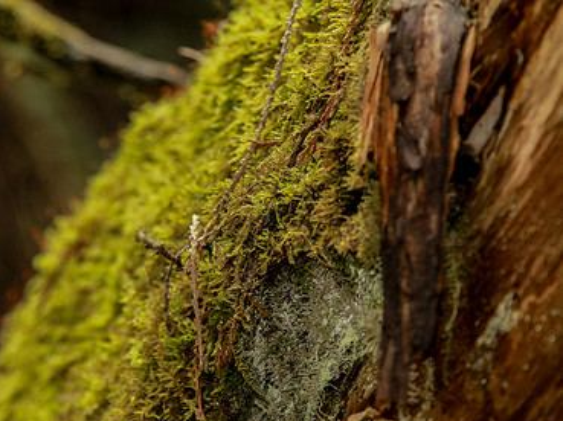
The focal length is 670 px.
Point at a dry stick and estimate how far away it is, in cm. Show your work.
Position in the image: (197, 314)
Opposite edges: (193, 217), (200, 420)
Apparent size = sqrt((200 - 193)^2 + (420 - 217)^2) = 203 px
Real size ≈ 7.5 cm
Depth = focal length * real size / apparent size = 670 * 7.5 / 203 = 24.8 cm
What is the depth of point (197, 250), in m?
0.255
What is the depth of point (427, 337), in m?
0.196
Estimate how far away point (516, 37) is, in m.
0.197
